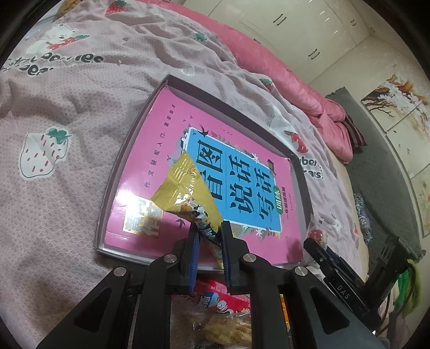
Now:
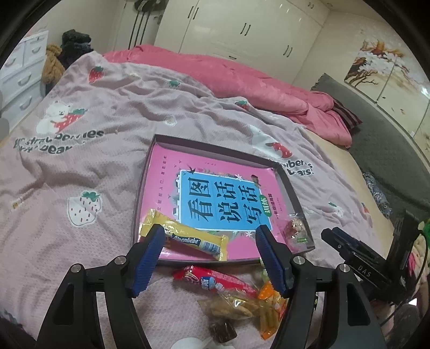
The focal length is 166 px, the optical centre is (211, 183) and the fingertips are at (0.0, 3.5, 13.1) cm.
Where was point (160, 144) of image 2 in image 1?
[171, 89]
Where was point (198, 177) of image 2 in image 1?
[210, 142]
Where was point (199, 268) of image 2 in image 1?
[202, 280]
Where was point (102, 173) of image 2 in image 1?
[82, 106]
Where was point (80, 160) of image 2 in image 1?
[60, 85]
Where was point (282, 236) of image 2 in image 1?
[289, 240]
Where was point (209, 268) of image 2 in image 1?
[214, 279]
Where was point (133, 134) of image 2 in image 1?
[139, 70]
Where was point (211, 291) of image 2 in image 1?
[209, 309]
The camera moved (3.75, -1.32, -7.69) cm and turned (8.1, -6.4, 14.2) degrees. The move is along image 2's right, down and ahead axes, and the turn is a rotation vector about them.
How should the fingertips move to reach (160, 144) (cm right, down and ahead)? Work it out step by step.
Same point in image 1: (171, 89)
Lens distortion: too large to triangulate
Estimated depth ≈ 30.5 cm
Right of the camera ≈ -9.9 cm
Down from the camera ≈ -7.7 cm
From the fingertips = (right, down, depth) - fingertips = (-9.9, -7.7, 30.5) - (0.0, 3.5, 13.1) = (-9.9, -11.2, 17.4) cm
Is that point where the fingertips would close? no
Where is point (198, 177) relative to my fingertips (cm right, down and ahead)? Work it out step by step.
Same point in image 1: (210, 142)
Lens distortion: small
With the camera's turn undone = (210, 142) rotated by (-8.1, 6.4, -14.2) degrees = (221, 165)
Disparity in x = 221 - 198 = 23 px
Pixels from centre = 221 - 211 = 10 px
Depth = (focal length · move right - pixels from centre · move ahead) / disparity = (166 · 3.75 - 10 · (-7.69)) / 23 = (622.5 - (-76.9)) / 23 = 699.4 / 23 = 30.4 cm
Right of the camera ≈ -2.5 cm
Down from the camera ≈ -1.2 cm
From the fingertips = (right, down, depth) - fingertips = (-2.5, -1.2, 30.4) - (0.0, 3.5, 13.1) = (-2.5, -4.7, 17.3) cm
Is that point where the fingertips would close? no
